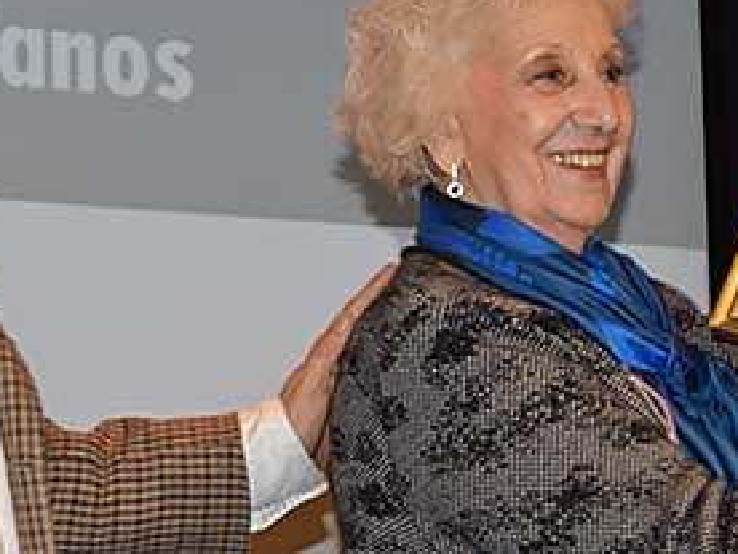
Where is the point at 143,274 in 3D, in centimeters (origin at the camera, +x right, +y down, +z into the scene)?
(-30, 0, 408)

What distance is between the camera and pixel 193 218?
413cm

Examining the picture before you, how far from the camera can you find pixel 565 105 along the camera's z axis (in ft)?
9.39

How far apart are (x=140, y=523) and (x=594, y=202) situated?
53 cm

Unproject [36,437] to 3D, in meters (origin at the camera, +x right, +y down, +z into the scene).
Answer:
(-0.29, 0.14, 2.69)

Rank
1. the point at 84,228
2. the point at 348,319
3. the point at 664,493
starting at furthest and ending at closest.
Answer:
1. the point at 84,228
2. the point at 348,319
3. the point at 664,493

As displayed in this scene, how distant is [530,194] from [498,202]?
1.5 inches

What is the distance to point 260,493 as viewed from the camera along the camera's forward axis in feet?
9.91

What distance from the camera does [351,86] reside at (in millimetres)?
3000

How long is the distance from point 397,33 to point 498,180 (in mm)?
183

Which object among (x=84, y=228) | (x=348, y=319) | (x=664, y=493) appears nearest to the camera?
(x=664, y=493)

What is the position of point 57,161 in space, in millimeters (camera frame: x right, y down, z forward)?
(-411, -153, 4032)

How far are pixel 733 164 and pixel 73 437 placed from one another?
7.85 feet

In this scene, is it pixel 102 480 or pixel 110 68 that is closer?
pixel 102 480

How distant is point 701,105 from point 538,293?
6.38 ft

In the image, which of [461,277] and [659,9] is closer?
[461,277]

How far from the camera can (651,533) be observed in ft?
8.41

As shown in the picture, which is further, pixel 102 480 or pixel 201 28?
pixel 201 28

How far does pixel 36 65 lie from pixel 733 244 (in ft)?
4.31

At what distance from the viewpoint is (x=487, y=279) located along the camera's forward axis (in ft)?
9.13

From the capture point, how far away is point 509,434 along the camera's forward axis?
263 centimetres

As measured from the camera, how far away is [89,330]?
4031mm

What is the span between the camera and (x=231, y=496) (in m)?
2.98
